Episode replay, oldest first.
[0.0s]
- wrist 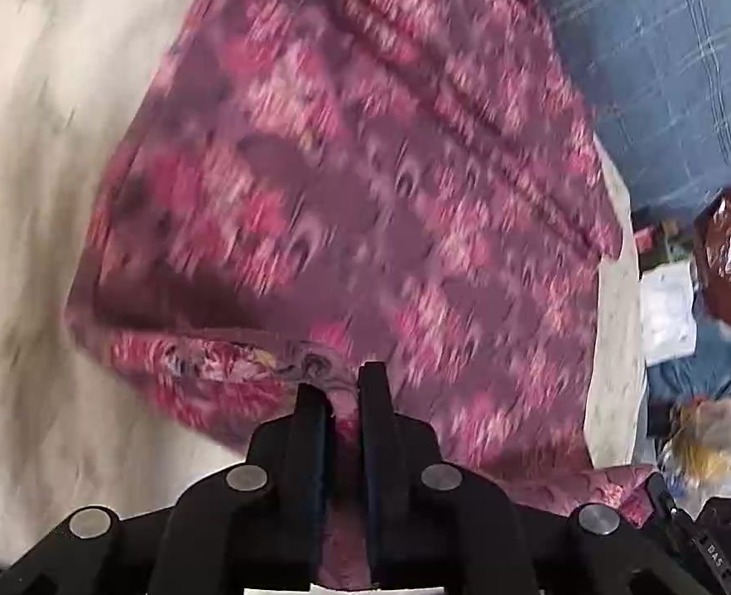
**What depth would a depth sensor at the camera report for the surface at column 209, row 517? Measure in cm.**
6.9

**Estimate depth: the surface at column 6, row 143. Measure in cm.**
13.0

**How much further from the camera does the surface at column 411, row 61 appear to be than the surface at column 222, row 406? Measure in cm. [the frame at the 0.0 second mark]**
14.4

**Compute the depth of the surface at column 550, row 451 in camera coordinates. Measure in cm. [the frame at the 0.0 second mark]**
40.4

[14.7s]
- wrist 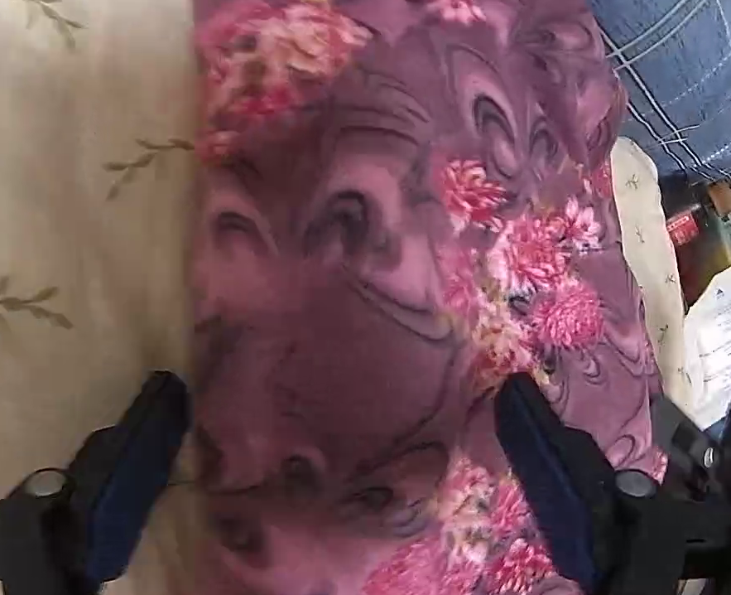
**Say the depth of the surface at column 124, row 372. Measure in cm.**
12.8

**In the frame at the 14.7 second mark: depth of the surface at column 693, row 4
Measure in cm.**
21.5

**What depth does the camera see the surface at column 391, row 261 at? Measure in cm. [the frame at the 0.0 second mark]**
26.0

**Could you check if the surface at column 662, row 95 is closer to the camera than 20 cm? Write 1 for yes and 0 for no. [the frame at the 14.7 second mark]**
0

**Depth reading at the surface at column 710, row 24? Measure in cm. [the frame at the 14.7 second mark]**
23.3

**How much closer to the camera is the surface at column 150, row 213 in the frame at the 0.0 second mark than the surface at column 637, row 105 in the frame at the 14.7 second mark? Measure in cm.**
13.6

